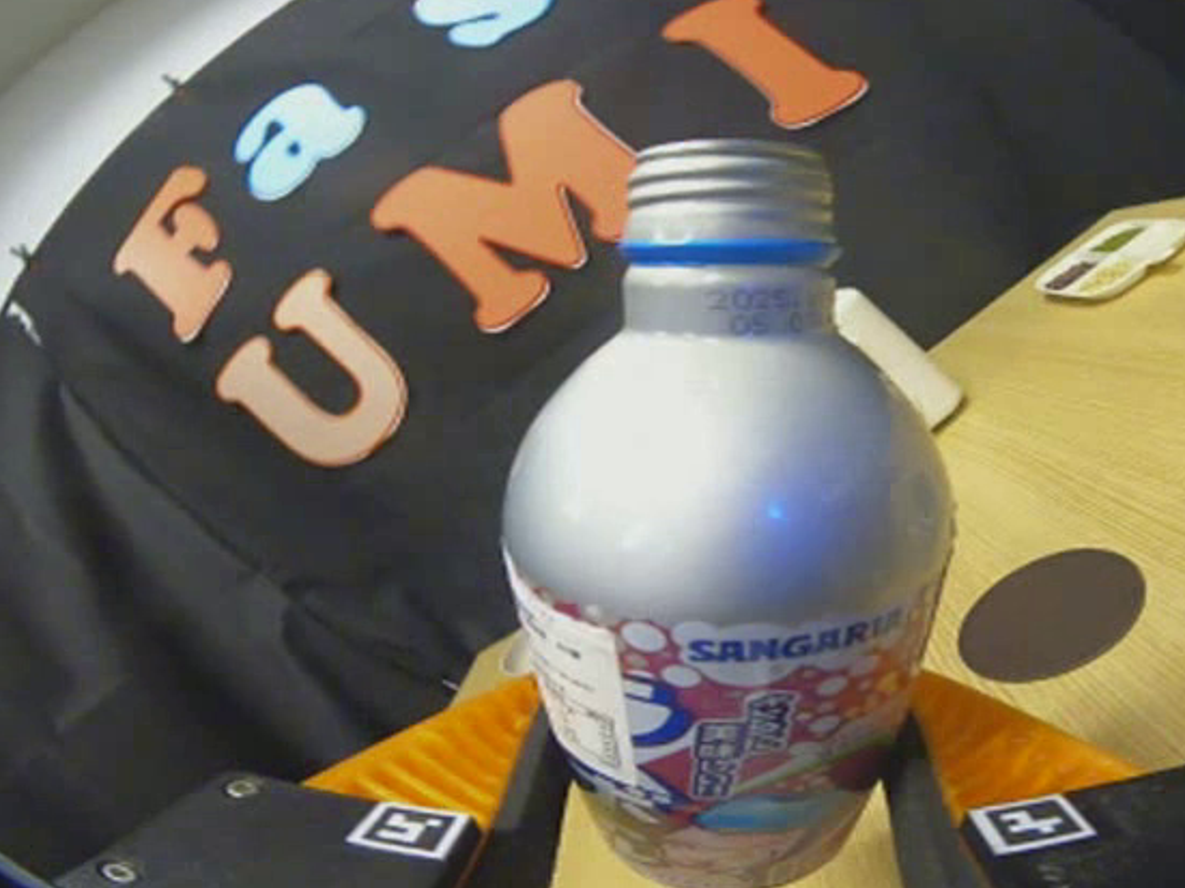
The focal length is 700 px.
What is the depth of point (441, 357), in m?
0.814
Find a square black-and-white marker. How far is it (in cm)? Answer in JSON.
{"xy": [1022, 824], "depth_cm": 6.7}
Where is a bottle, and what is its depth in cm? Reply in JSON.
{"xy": [727, 497], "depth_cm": 7.5}
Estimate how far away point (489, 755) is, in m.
0.098
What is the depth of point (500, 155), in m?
0.742
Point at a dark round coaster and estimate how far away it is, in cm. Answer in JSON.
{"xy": [1061, 605], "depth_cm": 24.6}
